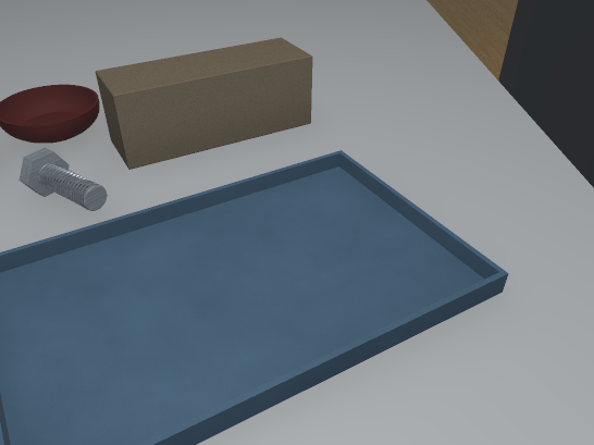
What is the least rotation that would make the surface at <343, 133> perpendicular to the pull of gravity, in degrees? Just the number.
0
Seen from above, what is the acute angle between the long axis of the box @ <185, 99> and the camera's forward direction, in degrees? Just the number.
60
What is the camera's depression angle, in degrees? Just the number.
36
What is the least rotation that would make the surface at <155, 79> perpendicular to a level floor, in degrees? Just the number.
90
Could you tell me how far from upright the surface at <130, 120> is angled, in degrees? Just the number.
0
